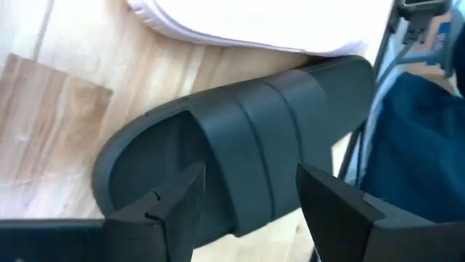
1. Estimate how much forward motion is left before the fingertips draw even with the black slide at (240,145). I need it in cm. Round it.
4 cm
